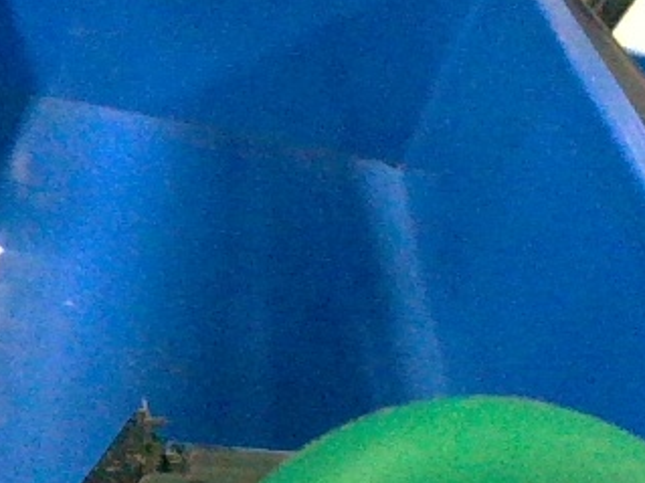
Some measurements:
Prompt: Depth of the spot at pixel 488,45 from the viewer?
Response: Roughly 48.6 centimetres.

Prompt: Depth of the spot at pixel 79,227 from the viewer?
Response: Roughly 45.6 centimetres.

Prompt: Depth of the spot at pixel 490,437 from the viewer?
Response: Roughly 6.6 centimetres.

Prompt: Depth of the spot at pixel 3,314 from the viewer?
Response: Roughly 39.4 centimetres.

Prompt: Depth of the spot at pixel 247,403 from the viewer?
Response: Roughly 40.0 centimetres.

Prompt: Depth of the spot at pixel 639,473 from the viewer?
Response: Roughly 6.8 centimetres.

